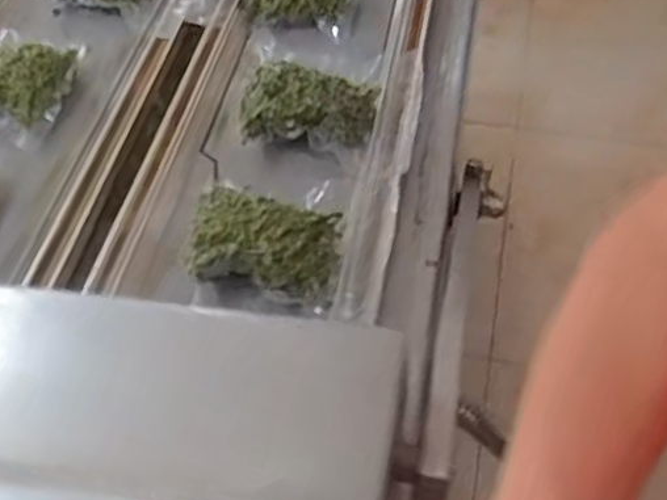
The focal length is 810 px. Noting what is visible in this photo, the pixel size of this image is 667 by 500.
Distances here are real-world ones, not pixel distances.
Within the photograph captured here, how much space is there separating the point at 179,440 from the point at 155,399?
0.102 ft

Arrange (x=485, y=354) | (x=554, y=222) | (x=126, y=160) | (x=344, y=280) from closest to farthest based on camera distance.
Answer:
1. (x=344, y=280)
2. (x=126, y=160)
3. (x=485, y=354)
4. (x=554, y=222)

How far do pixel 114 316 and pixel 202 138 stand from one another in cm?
32.2

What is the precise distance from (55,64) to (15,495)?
1.705 feet

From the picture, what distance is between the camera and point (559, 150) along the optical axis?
179.4cm

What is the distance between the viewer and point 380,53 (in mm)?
861

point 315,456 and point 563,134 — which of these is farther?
point 563,134

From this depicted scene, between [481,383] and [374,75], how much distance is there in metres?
0.823

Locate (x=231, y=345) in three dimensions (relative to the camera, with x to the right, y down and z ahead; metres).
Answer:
(-0.065, 0.061, 0.554)

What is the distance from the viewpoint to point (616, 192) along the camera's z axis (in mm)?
1772

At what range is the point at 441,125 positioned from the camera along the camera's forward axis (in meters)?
0.872

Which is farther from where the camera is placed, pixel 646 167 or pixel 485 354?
pixel 646 167

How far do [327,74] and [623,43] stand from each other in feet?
4.631

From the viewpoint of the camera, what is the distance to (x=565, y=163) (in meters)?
1.769

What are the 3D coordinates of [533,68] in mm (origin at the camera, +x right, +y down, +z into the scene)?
(489, -441, 1907)

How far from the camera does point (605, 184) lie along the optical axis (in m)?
1.774

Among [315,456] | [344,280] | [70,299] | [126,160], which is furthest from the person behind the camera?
[126,160]

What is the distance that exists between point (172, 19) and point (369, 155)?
31.8cm

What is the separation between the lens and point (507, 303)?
1587mm

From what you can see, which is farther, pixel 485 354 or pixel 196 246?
pixel 485 354

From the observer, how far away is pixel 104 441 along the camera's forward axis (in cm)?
52.9

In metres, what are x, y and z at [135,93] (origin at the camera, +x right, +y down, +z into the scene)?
(-0.211, -0.170, 0.887)

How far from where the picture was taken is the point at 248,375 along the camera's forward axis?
54.3 centimetres
